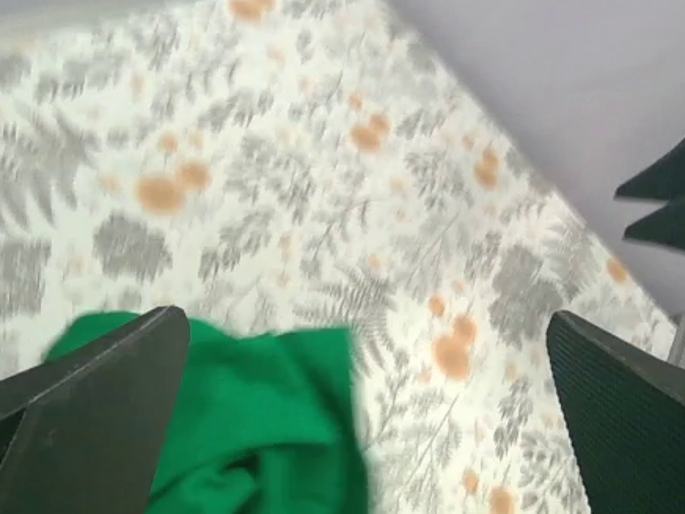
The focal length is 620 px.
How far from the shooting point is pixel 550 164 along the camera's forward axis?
34.73 inches

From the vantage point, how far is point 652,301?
85.3 cm

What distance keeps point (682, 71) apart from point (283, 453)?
718 mm

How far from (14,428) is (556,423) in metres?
0.64

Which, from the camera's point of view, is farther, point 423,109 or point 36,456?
point 423,109

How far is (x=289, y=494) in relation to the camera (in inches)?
10.72

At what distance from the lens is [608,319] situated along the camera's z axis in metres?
0.78

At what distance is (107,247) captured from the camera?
0.48 metres

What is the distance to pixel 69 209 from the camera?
1.591ft

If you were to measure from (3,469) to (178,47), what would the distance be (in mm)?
608

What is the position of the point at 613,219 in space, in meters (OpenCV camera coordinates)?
(0.389, -0.054, 0.866)

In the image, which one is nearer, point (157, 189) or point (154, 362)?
point (154, 362)

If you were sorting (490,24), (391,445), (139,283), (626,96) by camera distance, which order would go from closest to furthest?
(139,283)
(391,445)
(626,96)
(490,24)

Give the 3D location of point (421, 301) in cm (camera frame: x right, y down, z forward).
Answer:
(8.1, 4.5, 62.6)

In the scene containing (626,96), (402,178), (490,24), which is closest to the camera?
(402,178)

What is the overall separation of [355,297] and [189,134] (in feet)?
0.72

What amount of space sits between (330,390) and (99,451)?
0.631 ft

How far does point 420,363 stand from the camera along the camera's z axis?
586 millimetres

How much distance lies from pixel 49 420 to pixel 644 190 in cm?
62.1

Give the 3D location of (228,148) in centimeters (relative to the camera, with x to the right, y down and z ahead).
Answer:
(-10.9, -10.4, 59.6)

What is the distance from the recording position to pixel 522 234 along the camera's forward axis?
30.30 inches

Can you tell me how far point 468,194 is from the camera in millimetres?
754
